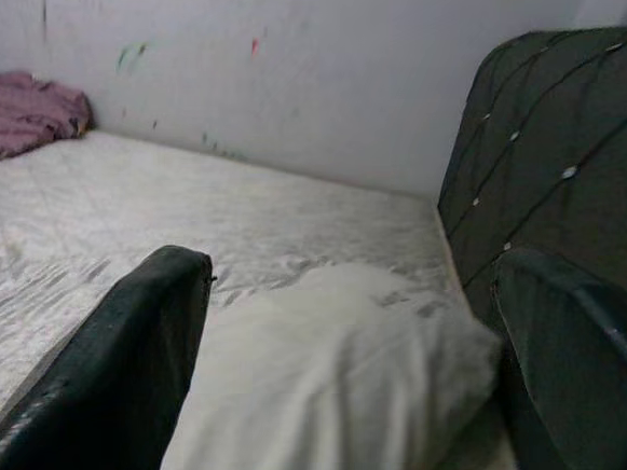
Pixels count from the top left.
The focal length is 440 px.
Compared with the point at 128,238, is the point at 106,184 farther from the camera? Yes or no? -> Yes
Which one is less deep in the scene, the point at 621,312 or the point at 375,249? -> point at 621,312
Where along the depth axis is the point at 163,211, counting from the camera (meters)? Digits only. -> 1.043
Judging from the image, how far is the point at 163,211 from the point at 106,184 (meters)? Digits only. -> 0.209
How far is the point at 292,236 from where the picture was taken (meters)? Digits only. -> 1.033
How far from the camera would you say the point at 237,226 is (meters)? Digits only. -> 1.035
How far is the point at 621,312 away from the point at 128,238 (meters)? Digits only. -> 0.939
